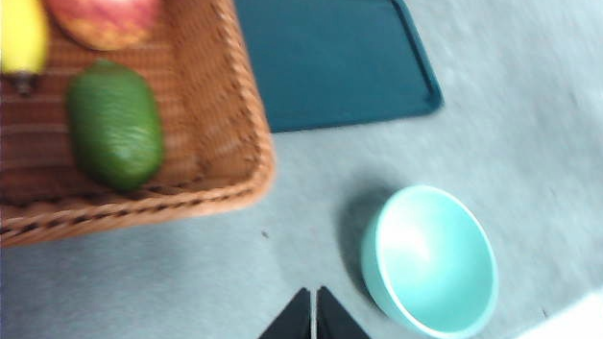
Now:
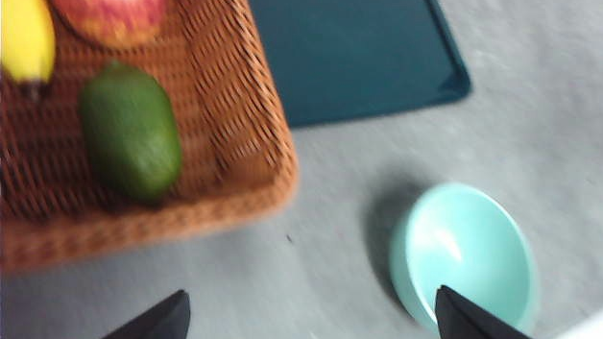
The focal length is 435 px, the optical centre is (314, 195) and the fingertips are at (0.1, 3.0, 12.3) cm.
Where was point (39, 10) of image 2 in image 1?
[33, 9]
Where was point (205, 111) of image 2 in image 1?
[189, 112]
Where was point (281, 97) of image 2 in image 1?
[264, 100]
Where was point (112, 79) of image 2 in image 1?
[99, 74]
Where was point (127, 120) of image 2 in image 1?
[111, 112]
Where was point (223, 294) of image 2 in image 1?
[197, 284]
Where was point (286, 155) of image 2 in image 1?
[265, 153]
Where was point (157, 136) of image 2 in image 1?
[140, 130]
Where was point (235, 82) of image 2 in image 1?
[220, 85]
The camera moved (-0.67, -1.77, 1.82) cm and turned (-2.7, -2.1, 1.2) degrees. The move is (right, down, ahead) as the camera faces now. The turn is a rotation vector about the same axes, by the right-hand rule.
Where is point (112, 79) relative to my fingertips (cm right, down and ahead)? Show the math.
Same point in image 1: (99, 74)
Lens distortion: small
Without the rotation = (99, 74) rotated by (2.7, 2.1, -1.2) degrees = (113, 58)
Parallax in y = 58 - 79 = -21 px
Pixels from centre = 58 - 195 = -137 px
Depth = (focal length * move down - pixels from centre * move ahead) / parallax = (435 * (-1.77) - (-137) * 1.82) / (-21) = (-769.95 - (-249.34)) / (-21) = -520.61 / (-21) = 24.8 cm
Right of the camera = (x - centre x) * depth / focal length = (112 - 314) * 24.8 / 435 = -11.5 cm
Down from the camera = (y - centre y) * depth / focal length = (79 - 195) * 24.8 / 435 = -6.6 cm
Offset = (right, down, depth) - fingertips = (-11.5, -6.6, 24.8) - (0.1, 3.0, 12.3) = (-11.6, -9.6, 12.5) cm
If I closed now, would that point be between the fingertips? no
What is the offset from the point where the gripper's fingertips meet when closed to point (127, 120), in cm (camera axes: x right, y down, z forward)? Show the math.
Same point in image 1: (111, 112)
Lens distortion: small
Without the rotation = (111, 112) rotated by (2.7, 2.1, -1.2) degrees = (126, 96)
Parallax in y = 96 - 120 = -24 px
Pixels from centre = 96 - 195 = -99 px
Depth = (focal length * move down - pixels from centre * move ahead) / parallax = (435 * (-1.77) - (-99) * 1.82) / (-24) = (-769.95 - (-180.18)) / (-24) = -589.77 / (-24) = 24.6 cm
Right of the camera = (x - centre x) * depth / focal length = (127 - 314) * 24.6 / 435 = -10.6 cm
Down from the camera = (y - centre y) * depth / focal length = (120 - 195) * 24.6 / 435 = -4.2 cm
Offset = (right, down, depth) - fingertips = (-10.6, -4.2, 24.6) - (0.1, 3.0, 12.3) = (-10.7, -7.2, 12.3) cm
If I closed now, would that point be between the fingertips? no
